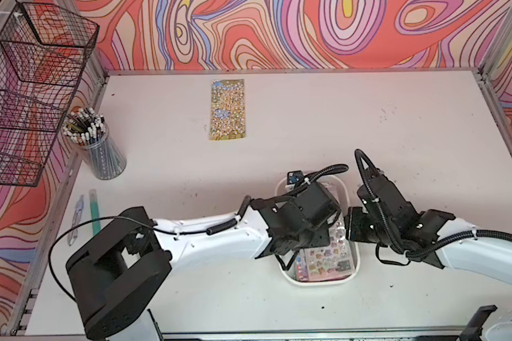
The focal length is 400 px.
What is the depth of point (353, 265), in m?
0.799
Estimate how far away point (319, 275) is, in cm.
80.3
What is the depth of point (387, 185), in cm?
67.8
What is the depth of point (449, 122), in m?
1.114
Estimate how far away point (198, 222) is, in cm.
52.8
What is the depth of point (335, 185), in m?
0.924
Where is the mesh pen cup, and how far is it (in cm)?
(110, 163), 96.6 cm
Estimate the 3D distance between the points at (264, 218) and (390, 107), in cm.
66.1
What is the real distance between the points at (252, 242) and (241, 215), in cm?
4.0
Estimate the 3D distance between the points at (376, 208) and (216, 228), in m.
0.281
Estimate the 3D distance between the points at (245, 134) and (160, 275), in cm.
65.9
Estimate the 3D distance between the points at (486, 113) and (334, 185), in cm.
52.9
